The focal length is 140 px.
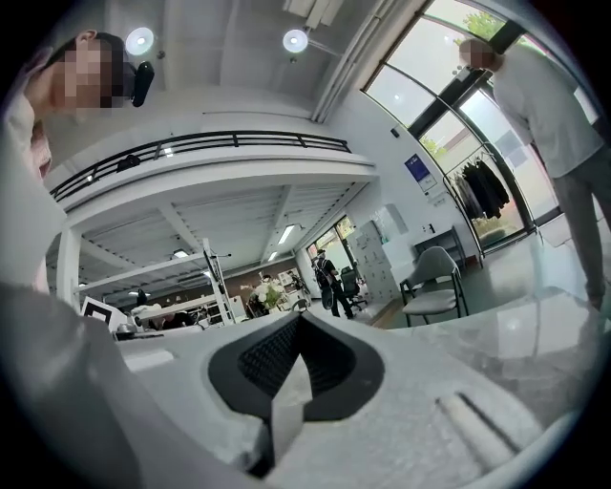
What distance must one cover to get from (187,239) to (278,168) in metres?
2.301

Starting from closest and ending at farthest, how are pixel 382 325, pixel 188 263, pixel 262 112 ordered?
pixel 188 263 → pixel 382 325 → pixel 262 112

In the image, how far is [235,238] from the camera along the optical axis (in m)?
3.663

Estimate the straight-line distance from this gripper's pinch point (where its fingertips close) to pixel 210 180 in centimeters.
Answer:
185.4

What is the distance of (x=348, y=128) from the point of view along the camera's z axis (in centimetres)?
301.9

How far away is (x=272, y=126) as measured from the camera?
270.2 cm

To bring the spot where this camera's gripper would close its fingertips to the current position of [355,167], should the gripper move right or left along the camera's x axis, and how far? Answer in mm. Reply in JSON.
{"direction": "right", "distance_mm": 1046}

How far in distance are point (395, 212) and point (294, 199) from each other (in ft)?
7.075

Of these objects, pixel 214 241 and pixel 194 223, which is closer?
pixel 194 223

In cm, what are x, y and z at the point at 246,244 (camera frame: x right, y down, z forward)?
(-172.9, 3.6, 429.4)

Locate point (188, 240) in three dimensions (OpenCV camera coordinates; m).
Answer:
(-2.337, -0.055, 2.506)

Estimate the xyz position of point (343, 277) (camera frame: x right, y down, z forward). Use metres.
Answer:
(1.179, 1.007, 4.044)

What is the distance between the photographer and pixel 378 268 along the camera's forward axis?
2.888 m

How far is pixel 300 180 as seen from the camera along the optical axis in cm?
212.6

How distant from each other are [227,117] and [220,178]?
2.256 m

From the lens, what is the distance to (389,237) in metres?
2.632

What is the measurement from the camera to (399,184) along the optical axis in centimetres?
246.5

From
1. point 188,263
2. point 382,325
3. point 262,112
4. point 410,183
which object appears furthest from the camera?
point 262,112

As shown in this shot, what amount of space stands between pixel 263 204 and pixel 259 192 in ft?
1.334

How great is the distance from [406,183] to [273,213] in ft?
9.495

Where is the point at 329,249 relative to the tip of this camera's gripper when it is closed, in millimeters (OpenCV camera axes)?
(1042, 210, 5313)

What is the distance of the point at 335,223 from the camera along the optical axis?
4.765 m

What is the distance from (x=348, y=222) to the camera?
4.323 metres

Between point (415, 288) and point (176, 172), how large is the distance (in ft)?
13.387

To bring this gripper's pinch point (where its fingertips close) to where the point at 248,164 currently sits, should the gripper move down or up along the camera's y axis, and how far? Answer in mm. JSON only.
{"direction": "up", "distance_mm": 1071}

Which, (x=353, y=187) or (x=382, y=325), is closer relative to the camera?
(x=382, y=325)

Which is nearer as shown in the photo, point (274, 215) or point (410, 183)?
point (410, 183)
